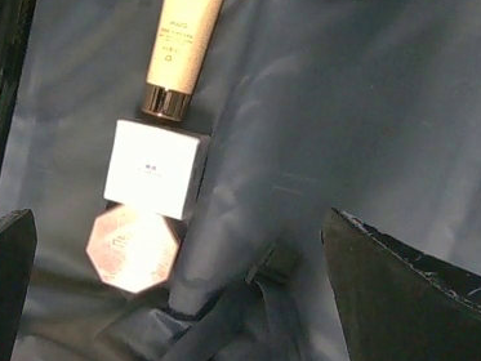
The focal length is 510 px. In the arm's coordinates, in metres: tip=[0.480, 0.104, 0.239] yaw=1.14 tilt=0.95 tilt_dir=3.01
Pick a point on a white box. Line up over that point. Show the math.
White box: pixel (156, 166)
Going straight down, the gripper lands at: (299, 186)
Offset right in the image ~ -0.090 m
Offset up in the image ~ 0.013 m
Image right, in the arm's axes = (cos(yaw), sin(yaw)) = (cos(1.14), sin(1.14)) = (0.418, 0.909)
Image up, in the arm's axes = (-sin(yaw), cos(yaw)) = (-0.909, 0.418)
Move = offset right * image right + offset up * image up = -0.090 * (0.418, 0.909) + 0.013 * (-0.909, 0.418) = (-0.049, -0.076) m
Goal = tip + move = (0.480, 0.104) + (-0.049, -0.076) = (0.431, 0.028) m
Distance to move = sqrt((-0.049)**2 + (-0.076)**2) = 0.090 m
Already lined up (within 0.02 m)? 0.090 >= 0.02, so no
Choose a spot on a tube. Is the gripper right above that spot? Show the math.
Tube: pixel (196, 16)
Going straight down, the gripper lands at: (299, 186)
Offset right in the image ~ -0.069 m
Offset up in the image ~ 0.118 m
Image right, in the arm's axes = (cos(yaw), sin(yaw)) = (cos(1.14), sin(1.14)) = (0.418, 0.909)
Image up, in the arm's axes = (-sin(yaw), cos(yaw)) = (-0.909, 0.418)
Move = offset right * image right + offset up * image up = -0.069 * (0.418, 0.909) + 0.118 * (-0.909, 0.418) = (-0.136, -0.013) m
Goal = tip + move = (0.480, 0.104) + (-0.136, -0.013) = (0.344, 0.091) m
Distance to move = sqrt((-0.136)**2 + (-0.013)**2) = 0.137 m
Lined up (within 0.02 m)? 0.137 >= 0.02, so no
